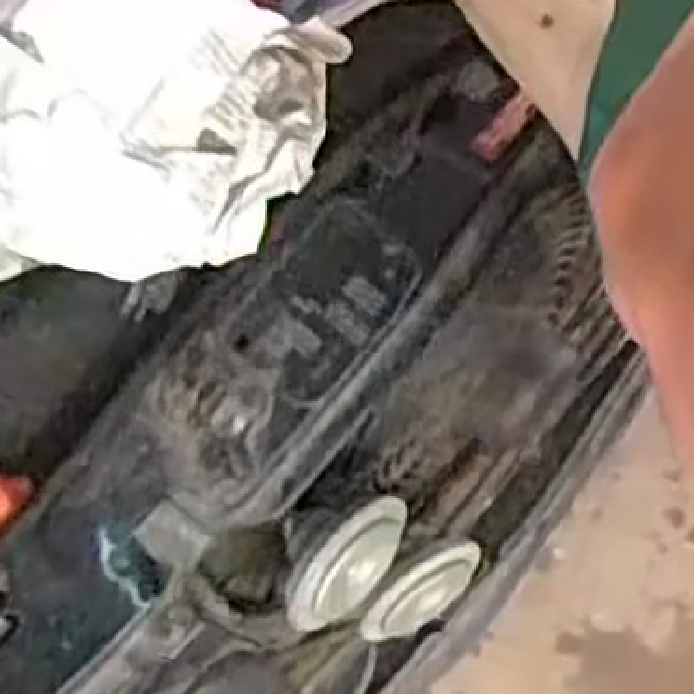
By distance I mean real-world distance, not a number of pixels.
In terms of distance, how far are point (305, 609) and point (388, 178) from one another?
0.25 m

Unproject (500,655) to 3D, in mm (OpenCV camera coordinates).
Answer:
(156, 315, 1345)

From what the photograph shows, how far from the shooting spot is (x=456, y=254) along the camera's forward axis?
2.443ft

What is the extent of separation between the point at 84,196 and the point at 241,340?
12.6 centimetres

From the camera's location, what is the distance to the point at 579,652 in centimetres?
133.4

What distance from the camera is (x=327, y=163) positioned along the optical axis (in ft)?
2.41

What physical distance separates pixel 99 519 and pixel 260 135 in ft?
0.71

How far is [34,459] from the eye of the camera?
28.52 inches

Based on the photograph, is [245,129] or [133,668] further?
[133,668]

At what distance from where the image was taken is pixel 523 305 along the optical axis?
0.85 m

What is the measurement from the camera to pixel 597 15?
699mm

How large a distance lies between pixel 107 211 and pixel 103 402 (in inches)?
5.16

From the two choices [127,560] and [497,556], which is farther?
[497,556]

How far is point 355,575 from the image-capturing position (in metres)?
0.78

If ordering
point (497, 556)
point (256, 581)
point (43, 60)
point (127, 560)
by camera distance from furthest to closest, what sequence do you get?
1. point (497, 556)
2. point (256, 581)
3. point (127, 560)
4. point (43, 60)

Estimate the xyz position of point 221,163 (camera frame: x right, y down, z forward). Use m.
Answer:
(-0.057, -0.084, 0.642)

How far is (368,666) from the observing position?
0.94 metres

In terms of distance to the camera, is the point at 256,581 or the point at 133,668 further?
the point at 256,581

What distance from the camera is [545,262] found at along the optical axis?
0.83 m

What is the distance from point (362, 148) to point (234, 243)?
0.11 metres

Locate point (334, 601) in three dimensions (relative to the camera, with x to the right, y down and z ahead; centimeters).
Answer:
(-0.7, 14.8, 78.0)

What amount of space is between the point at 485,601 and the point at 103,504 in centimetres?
36.5

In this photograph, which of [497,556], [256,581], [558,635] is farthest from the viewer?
[558,635]
